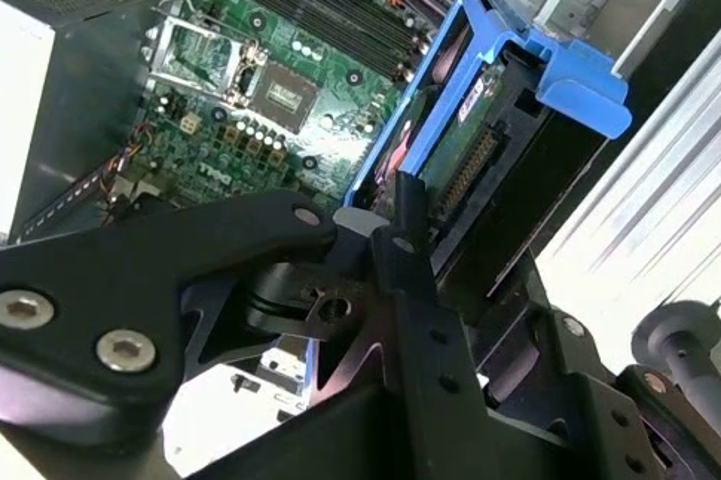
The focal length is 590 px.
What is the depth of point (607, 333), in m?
0.549
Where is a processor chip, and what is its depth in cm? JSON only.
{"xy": [286, 95], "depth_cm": 42.5}
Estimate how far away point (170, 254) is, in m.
0.084
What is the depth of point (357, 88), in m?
0.422
